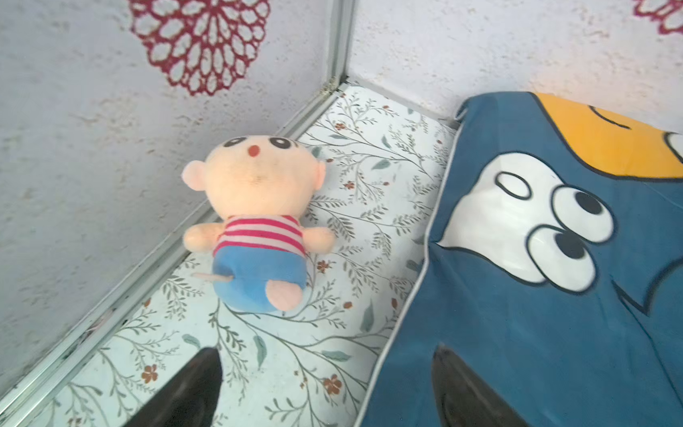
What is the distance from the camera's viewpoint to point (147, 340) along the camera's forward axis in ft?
0.81

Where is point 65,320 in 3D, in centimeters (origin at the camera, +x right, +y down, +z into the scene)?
(-28.4, 10.3, 27.2)

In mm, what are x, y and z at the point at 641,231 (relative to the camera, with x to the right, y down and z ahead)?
(269, 15, 247)

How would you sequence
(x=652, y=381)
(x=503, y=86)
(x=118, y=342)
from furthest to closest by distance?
(x=503, y=86) → (x=118, y=342) → (x=652, y=381)

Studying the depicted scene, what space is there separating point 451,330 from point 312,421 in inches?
5.33

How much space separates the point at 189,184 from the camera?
0.877ft

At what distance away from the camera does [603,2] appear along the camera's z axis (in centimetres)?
29.2

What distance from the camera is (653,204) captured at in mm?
255

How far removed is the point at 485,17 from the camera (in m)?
0.35

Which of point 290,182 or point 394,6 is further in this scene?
point 394,6

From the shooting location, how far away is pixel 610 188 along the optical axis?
26.7 cm

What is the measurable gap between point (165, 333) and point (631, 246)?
426 millimetres

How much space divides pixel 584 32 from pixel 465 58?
13.0cm

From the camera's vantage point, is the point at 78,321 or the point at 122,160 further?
the point at 78,321

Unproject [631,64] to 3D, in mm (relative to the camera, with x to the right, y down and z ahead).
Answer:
(335, -161, 314)

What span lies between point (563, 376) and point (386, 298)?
0.471ft

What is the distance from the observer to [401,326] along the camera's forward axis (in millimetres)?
222

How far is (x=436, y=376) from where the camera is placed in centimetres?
9.9

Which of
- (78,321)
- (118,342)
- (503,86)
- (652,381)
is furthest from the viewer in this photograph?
(503,86)

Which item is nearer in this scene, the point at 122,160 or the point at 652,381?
the point at 652,381

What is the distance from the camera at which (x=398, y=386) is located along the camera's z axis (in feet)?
0.63

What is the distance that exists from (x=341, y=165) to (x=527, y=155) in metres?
0.21

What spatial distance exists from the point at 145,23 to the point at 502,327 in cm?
36.5
